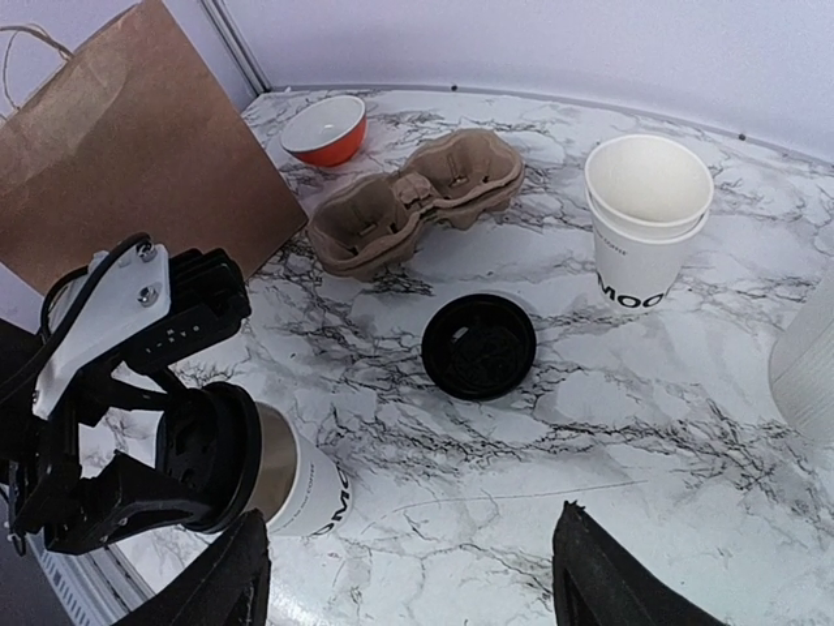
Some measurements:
How wide do my fingers need to spread to hold the black lid at x=478, y=339 (cm)? Format: JSON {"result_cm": 8.8}
The small bowl at x=331, y=118 to the brown paper bag at x=132, y=142, how far (cm)? Format: JSON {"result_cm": 29.9}
